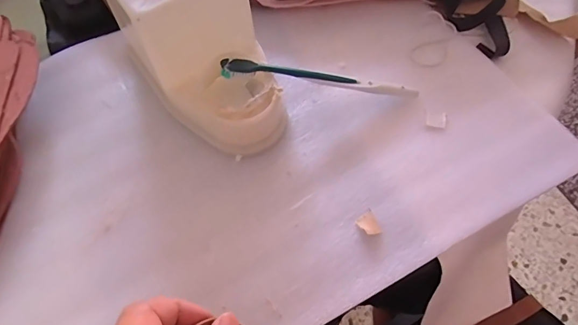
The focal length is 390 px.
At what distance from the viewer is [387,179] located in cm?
33.6

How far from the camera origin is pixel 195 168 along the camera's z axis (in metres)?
0.34

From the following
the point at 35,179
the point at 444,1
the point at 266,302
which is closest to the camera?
the point at 266,302

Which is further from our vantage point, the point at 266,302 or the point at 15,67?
the point at 15,67

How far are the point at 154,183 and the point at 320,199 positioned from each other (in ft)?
0.48

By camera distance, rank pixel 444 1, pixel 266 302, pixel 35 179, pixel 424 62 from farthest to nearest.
1. pixel 444 1
2. pixel 424 62
3. pixel 35 179
4. pixel 266 302

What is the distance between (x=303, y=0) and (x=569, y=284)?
0.98 m

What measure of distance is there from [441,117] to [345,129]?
9.0 cm

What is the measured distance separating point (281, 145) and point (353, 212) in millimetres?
92

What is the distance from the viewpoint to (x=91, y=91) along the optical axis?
0.39 m

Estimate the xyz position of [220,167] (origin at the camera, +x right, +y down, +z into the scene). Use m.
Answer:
(-0.061, 0.004, 0.344)

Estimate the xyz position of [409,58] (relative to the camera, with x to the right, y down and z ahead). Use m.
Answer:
(0.126, -0.108, 0.402)

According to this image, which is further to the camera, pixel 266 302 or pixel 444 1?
pixel 444 1

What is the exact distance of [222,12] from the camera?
1.045 feet

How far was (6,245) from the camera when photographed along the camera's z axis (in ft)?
1.07

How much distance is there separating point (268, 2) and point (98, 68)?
197mm

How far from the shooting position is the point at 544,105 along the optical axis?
1.219 feet

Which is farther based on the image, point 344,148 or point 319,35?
point 319,35

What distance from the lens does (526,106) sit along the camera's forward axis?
1.220 ft

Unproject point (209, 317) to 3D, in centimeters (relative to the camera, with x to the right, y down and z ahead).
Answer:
(-4.7, 9.2, 22.9)

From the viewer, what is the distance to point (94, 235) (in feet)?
1.05

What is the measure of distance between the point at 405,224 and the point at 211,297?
6.40 inches

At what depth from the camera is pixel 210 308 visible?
28.4cm
